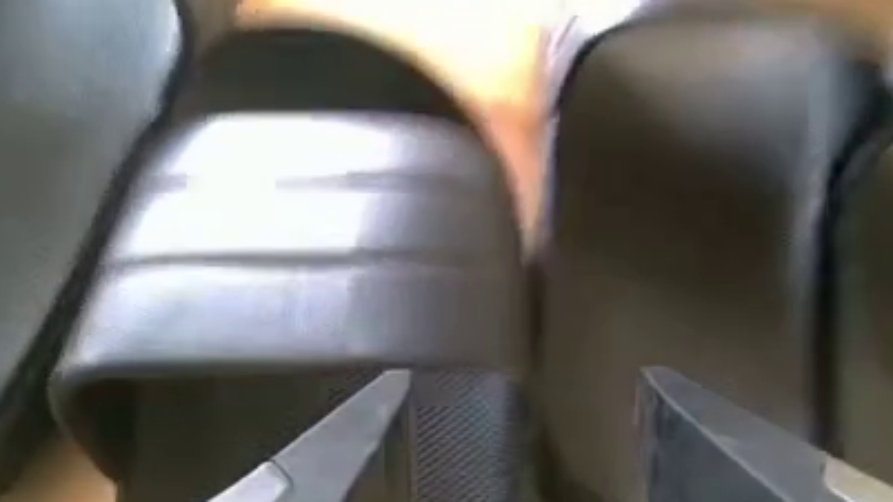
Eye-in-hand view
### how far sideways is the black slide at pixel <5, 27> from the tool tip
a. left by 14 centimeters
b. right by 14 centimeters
a

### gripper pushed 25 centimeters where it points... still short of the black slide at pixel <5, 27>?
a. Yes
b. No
b

